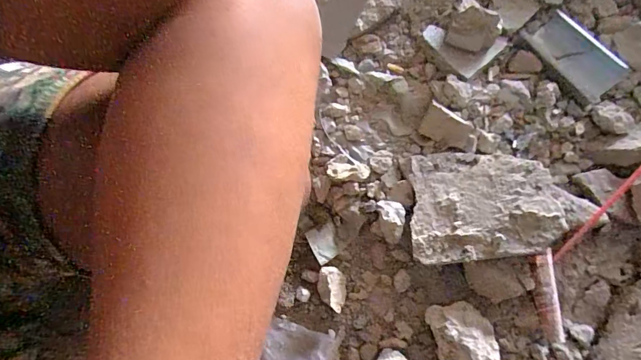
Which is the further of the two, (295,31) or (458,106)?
(458,106)

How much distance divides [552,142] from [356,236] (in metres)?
0.316

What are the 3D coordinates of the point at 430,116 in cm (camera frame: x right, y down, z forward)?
(16.1, -9.4, 60.6)

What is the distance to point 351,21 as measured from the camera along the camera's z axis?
0.636 meters

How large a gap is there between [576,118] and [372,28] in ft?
1.084

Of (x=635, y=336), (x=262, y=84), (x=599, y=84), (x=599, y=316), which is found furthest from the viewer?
(x=599, y=84)

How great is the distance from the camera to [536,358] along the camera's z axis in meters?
0.551

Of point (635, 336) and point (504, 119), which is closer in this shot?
point (635, 336)

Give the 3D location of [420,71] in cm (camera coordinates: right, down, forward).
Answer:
(15.2, -16.6, 63.4)

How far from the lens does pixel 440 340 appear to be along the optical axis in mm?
529

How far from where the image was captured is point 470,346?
0.514 metres

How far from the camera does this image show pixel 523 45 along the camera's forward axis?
2.114ft

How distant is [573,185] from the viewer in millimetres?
584

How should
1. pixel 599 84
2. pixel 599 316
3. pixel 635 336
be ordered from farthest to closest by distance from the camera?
pixel 599 84
pixel 599 316
pixel 635 336

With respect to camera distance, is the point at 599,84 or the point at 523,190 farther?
the point at 599,84

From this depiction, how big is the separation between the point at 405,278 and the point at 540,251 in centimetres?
17.8

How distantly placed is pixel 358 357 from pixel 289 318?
4.25 inches

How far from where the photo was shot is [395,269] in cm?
57.6

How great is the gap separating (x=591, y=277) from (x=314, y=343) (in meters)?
0.387

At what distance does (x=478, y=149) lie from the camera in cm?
59.2

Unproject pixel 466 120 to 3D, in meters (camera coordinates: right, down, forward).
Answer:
(0.214, -0.087, 0.607)

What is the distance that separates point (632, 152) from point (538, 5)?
0.261m

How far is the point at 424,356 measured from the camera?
0.558m
